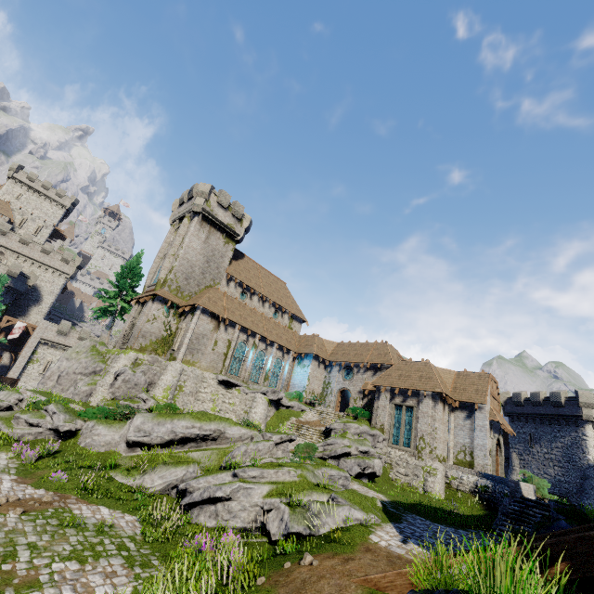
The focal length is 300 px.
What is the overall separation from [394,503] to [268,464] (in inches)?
283

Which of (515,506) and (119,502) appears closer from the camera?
(119,502)

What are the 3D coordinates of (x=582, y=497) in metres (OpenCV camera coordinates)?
(31.62, 22.26, 32.91)

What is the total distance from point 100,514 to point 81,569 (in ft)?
12.3

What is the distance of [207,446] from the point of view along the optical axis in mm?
17297

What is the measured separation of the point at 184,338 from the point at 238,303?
8.15m

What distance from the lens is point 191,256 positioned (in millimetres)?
32844

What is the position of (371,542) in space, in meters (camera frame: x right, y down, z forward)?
(2.30, 7.57, 9.16)

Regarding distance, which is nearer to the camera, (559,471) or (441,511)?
(441,511)

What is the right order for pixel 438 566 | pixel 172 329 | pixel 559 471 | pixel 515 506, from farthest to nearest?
1. pixel 559 471
2. pixel 172 329
3. pixel 515 506
4. pixel 438 566

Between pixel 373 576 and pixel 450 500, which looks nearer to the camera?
pixel 373 576

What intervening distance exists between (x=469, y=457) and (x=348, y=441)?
11302mm

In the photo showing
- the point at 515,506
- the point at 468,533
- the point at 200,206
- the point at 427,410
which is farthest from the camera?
the point at 200,206

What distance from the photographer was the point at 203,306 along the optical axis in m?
29.4

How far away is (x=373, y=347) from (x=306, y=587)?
3086cm

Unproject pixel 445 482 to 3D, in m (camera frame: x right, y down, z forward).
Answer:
(11.72, 14.56, 23.36)

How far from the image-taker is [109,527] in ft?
33.1

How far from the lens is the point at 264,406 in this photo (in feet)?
89.8

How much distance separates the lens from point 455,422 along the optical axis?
2667 cm

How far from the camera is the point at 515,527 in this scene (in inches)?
535

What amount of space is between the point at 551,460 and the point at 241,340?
4116 centimetres

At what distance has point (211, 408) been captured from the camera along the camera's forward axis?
1093 inches

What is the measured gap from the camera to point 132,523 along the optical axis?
35.4 ft
